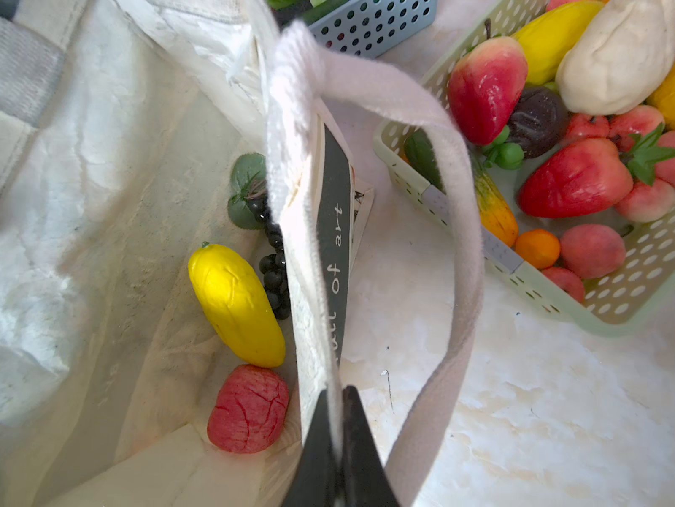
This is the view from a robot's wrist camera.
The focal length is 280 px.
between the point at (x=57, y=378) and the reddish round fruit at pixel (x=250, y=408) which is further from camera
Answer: The reddish round fruit at pixel (x=250, y=408) is more distant.
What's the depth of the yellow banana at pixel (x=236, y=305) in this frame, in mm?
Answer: About 226 millimetres from the camera.
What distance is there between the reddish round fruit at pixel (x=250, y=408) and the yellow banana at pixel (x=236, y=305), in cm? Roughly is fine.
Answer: Straight line: 9 centimetres.
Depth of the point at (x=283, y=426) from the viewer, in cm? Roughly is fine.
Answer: The camera is 27 centimetres from the point at (x=283, y=426).
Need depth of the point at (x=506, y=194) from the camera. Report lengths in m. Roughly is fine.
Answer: Roughly 0.27 metres.
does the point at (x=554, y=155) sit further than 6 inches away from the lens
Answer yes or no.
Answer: Yes.
